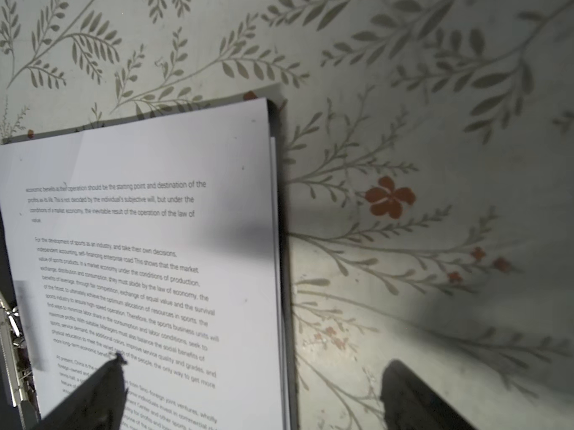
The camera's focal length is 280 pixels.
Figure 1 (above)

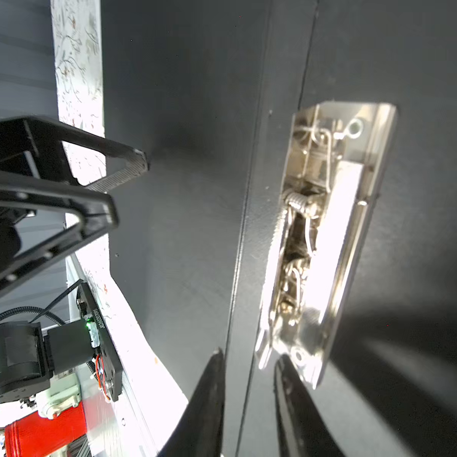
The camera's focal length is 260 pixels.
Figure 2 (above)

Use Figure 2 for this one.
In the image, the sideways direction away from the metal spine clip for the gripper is left.
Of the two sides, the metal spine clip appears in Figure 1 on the left.
